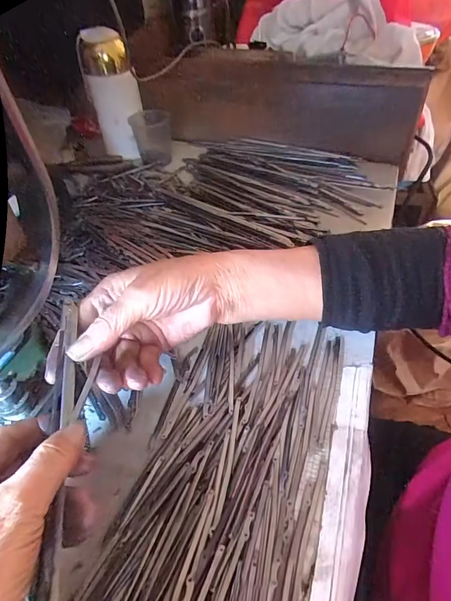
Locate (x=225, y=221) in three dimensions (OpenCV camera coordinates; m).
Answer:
(0.000, -0.087, 0.408)

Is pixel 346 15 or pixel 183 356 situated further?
pixel 346 15

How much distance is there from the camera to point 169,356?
1.015ft

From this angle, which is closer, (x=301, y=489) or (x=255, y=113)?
(x=301, y=489)

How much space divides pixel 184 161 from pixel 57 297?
0.302 m

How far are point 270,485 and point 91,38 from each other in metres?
0.529

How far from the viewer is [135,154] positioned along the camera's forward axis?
55.5 cm

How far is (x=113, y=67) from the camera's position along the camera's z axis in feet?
1.602

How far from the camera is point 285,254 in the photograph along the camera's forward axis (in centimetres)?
28.8

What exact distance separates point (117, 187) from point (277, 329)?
1.014ft

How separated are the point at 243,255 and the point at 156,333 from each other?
3.50 inches

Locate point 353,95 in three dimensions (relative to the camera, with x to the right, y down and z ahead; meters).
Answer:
(0.173, -0.278, 0.503)

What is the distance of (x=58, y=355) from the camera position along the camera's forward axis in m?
0.241

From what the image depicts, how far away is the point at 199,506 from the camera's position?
8.91 inches

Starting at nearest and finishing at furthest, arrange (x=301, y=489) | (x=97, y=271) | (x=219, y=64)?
1. (x=301, y=489)
2. (x=97, y=271)
3. (x=219, y=64)

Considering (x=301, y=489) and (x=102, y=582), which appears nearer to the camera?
(x=102, y=582)

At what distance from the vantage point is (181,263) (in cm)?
26.3

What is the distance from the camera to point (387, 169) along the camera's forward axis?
1.706 feet

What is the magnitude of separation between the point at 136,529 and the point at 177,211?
1.037 feet

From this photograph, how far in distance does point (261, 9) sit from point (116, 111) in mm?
509

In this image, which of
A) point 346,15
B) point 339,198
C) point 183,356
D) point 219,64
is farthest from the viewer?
point 346,15

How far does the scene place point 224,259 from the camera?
27.5cm

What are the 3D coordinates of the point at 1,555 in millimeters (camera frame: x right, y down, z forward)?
(-86, 98, 142)
